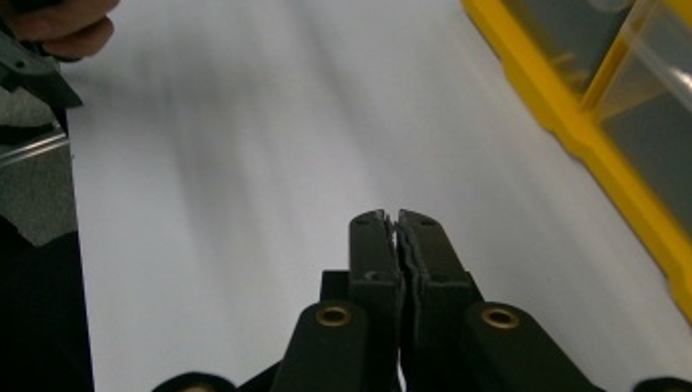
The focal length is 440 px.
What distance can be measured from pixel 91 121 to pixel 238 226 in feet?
0.502

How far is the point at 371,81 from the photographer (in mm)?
312

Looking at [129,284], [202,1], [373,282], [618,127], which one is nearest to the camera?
[373,282]

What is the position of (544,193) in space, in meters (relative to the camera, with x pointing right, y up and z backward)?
(0.117, 0.001, -0.257)

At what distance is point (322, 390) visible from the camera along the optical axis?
2.07 inches

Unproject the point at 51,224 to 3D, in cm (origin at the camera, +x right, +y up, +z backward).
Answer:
(-70.4, -6.8, -104.0)

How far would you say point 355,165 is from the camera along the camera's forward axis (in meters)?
0.283

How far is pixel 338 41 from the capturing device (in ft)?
1.093

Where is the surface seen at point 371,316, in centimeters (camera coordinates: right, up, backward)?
(0.4, -2.1, -7.5)

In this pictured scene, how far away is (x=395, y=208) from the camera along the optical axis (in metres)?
0.266

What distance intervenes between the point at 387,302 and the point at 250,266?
0.198m

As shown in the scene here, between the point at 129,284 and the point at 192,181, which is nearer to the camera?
the point at 129,284

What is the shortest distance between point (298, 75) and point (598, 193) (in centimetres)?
21.3

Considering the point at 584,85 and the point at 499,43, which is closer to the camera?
the point at 584,85

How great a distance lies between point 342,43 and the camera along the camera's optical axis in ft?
1.087

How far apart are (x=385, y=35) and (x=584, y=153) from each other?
0.165 metres

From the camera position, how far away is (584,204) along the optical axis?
0.251 m

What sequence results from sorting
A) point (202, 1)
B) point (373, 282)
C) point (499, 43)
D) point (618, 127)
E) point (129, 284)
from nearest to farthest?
point (373, 282), point (618, 127), point (129, 284), point (499, 43), point (202, 1)

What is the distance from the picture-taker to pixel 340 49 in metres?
0.329

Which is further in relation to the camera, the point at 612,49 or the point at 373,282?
the point at 612,49

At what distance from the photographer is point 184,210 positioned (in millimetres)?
284

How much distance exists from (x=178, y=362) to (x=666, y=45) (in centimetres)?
27.6

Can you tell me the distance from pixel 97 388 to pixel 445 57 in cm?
30.3
